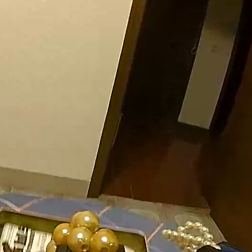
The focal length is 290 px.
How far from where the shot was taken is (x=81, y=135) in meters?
1.465

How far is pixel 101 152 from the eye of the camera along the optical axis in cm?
152.1

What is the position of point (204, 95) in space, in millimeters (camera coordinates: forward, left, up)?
(3260, -901, 365)

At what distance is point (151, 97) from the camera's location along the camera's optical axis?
122.83 inches

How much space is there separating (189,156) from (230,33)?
150.9 cm

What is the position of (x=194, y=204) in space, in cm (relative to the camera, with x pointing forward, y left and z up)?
(180.9, -45.8, -49.4)

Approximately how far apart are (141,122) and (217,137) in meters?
0.984

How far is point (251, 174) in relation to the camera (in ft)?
4.826

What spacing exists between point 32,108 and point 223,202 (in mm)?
1218

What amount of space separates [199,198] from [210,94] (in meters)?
1.670

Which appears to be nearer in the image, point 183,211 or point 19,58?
point 19,58

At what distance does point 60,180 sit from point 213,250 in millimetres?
1443

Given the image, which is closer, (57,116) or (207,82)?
(57,116)

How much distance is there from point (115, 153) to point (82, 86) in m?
0.974

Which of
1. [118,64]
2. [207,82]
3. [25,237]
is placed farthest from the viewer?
[207,82]

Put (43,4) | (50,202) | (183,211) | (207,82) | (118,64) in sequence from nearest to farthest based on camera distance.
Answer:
(50,202), (43,4), (118,64), (183,211), (207,82)

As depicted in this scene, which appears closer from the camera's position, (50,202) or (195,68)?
(50,202)

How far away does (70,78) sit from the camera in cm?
136.1

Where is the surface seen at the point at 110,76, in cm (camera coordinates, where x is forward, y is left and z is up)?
(139.0, 7.1, 24.0)

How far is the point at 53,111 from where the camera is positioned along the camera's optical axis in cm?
139.9

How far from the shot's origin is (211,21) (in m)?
2.962

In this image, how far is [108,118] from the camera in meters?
1.465

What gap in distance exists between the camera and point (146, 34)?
113.57 inches
